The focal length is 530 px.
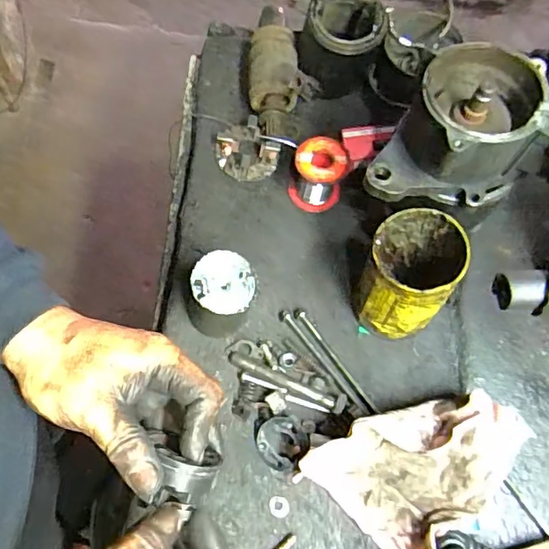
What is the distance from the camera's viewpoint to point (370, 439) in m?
0.42

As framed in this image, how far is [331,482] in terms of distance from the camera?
0.44 m

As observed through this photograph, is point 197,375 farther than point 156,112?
No

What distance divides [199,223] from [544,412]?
370mm

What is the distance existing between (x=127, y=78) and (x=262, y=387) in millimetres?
1302

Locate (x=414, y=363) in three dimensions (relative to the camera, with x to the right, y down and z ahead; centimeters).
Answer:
(13.0, 8.4, 50.0)

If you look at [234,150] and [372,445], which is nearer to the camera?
[372,445]

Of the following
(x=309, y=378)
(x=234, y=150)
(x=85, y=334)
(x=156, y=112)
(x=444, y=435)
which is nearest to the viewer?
(x=85, y=334)

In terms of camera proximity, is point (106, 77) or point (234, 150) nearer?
point (234, 150)

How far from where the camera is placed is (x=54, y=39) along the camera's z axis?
1.52 meters

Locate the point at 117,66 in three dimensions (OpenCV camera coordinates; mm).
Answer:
(-450, -587, 1531)

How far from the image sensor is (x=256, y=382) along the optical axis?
1.572 ft

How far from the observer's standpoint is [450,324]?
520mm

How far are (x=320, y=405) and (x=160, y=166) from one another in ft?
3.61

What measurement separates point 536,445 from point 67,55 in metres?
1.53

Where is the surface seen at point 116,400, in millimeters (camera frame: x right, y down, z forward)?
(-92, 73, 296)

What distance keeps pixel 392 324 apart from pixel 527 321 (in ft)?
0.44

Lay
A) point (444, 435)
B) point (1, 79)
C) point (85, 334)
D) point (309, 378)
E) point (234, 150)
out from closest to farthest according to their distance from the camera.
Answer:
point (85, 334), point (444, 435), point (309, 378), point (234, 150), point (1, 79)

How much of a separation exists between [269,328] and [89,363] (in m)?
0.24

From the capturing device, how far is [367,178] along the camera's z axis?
17.15 inches

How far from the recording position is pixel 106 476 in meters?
0.56

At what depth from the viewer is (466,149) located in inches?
15.41

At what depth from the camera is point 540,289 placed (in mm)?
279
